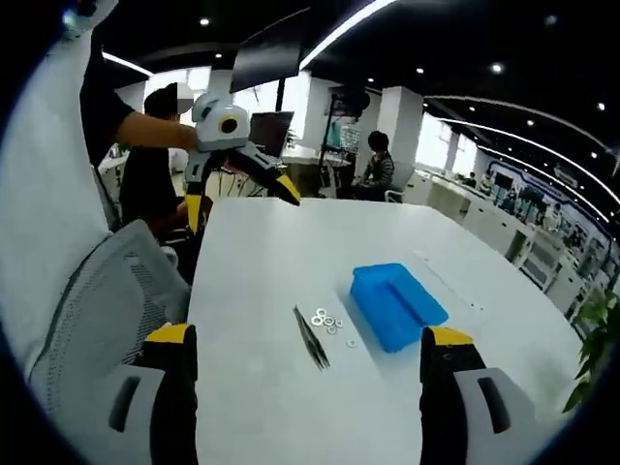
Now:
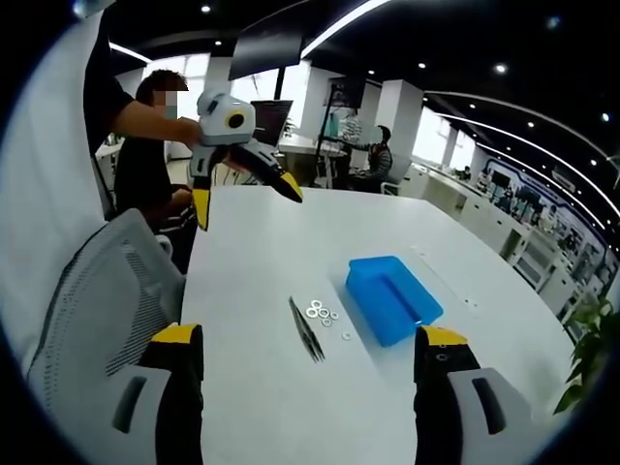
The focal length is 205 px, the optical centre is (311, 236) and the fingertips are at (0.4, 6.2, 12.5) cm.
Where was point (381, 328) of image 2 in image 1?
[386, 335]
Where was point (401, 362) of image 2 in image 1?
[406, 367]
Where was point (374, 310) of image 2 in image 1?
[379, 317]
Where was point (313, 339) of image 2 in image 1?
[318, 347]
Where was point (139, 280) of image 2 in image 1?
[145, 291]
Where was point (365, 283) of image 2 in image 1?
[370, 290]
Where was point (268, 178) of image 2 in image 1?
[265, 182]
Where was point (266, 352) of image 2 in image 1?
[271, 360]
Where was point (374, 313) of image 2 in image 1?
[379, 320]
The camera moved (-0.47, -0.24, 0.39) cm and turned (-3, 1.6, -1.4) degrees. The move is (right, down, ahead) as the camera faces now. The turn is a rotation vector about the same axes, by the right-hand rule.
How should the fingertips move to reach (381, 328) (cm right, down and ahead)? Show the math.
Same point in image 1: (386, 335)
Lens distortion: too large to triangulate
Depth by eye: about 27.9 cm
Right of the camera: about 10.8 cm
Down from the camera: about 14.2 cm
Offset = (right, down, depth) - fingertips = (10.8, 14.2, 27.9) - (0.4, 6.2, 12.5) = (10.4, 8.0, 15.4) cm
Between the fingers? no
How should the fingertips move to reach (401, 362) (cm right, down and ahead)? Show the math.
Same point in image 1: (406, 367)
Lens distortion: too large to triangulate
Depth by eye: about 24.7 cm
Right of the camera: about 13.8 cm
Down from the camera: about 19.3 cm
Offset = (right, down, depth) - fingertips = (13.8, 19.3, 24.7) - (0.4, 6.2, 12.5) = (13.4, 13.1, 12.2) cm
Between the fingers? no
